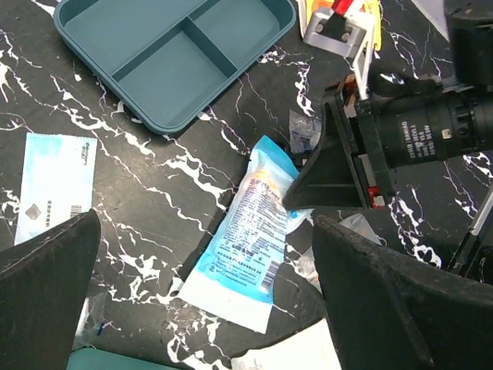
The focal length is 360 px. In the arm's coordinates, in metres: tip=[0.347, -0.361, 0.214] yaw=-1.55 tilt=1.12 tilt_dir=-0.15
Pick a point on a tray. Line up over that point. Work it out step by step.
Tray: at (168, 27)
Where the gripper would land: (139, 243)
Offset right in the picture ≈ 0.015 m
Offset up in the picture ≈ 0.206 m
Picture right, in the arm's axes = (cos(yaw), sin(yaw)) = (cos(-1.55), sin(-1.55)) = (0.021, -1.000)
Picture up, in the arm's axes = (-sin(yaw), cos(yaw)) = (1.000, 0.021)
Move = offset right · picture right + offset up · picture up = 0.015 · (0.021, -1.000) + 0.206 · (1.000, 0.021) = (0.206, -0.011) m
Target = tip + move = (0.347, -0.361) + (0.206, -0.011) = (0.553, -0.372) m
Length of the move = √(0.206² + (-0.011)²) = 0.206 m
Already lined up (within 0.02 m)? 0.206 ≥ 0.02, so no
